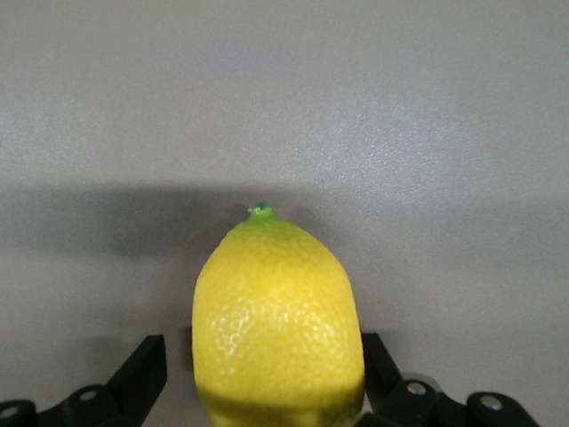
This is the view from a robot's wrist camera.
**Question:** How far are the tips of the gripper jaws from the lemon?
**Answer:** 0.071 m.

